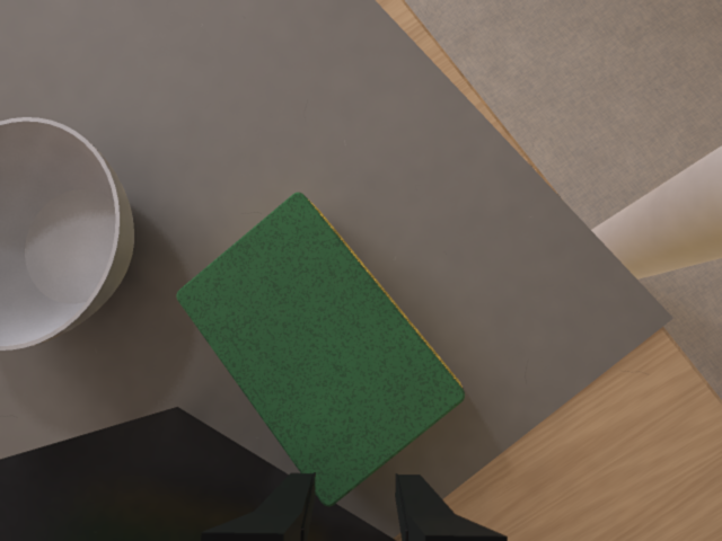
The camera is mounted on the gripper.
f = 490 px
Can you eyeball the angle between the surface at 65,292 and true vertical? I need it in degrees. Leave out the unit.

90

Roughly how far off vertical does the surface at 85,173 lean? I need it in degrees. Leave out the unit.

34

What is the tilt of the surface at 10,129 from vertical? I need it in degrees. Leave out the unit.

13

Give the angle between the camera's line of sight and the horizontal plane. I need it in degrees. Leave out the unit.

79

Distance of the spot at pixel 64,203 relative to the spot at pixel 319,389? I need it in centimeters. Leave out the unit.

17.4

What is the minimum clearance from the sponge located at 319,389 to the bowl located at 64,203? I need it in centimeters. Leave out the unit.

2.9

